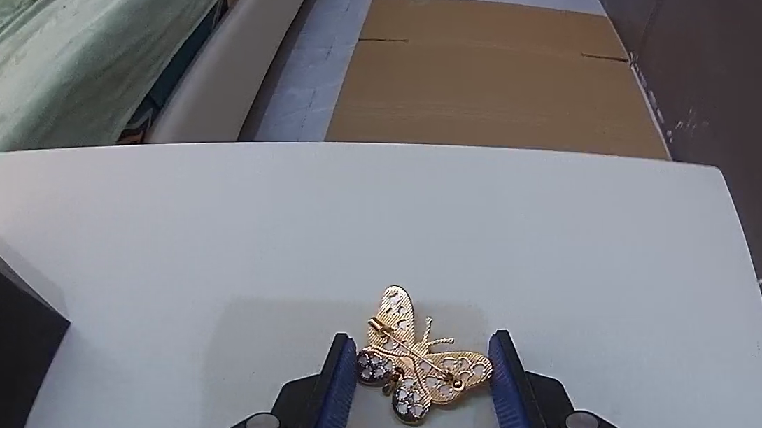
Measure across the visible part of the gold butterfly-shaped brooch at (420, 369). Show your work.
Physical span ≈ 3.5 cm
Edge pixels: (368, 326), (456, 399)
Span in pixels = √((456 - 368)² + (399 - 326)²) = 114 px
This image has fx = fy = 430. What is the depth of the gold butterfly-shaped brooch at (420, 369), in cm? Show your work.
Distance from the camera = focal length · physical span / span in pixels = 430 · 3.5 / 114 = 13.2 cm
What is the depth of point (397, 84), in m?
0.872
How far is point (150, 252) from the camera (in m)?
0.149
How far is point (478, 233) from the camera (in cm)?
15.1
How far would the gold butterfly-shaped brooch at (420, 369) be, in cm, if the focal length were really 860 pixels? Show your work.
Distance from the camera = focal length · physical span / span in pixels = 860 · 3.5 / 114 = 26.4 cm
